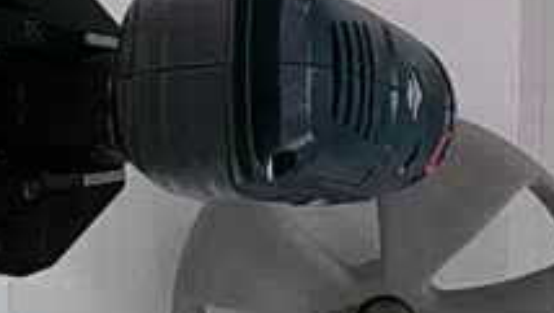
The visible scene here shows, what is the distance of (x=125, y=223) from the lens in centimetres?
46.7

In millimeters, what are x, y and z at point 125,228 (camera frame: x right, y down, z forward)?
(-118, 56, 468)

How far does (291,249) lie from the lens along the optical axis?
1.217 feet

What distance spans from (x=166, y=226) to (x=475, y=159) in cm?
25.2

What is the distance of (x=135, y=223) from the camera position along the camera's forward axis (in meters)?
0.466

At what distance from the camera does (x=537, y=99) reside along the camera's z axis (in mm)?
976

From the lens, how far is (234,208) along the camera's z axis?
1.219 feet

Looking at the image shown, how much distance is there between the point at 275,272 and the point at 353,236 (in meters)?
0.095

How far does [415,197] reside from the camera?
341 millimetres

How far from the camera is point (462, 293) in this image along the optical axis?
1.188ft

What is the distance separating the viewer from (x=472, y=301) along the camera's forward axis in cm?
35.3

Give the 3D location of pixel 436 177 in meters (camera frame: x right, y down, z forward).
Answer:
(0.098, 0.013, 0.334)

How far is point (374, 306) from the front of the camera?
0.372m

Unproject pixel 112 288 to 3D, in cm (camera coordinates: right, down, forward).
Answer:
(-12.9, 10.5, 47.8)
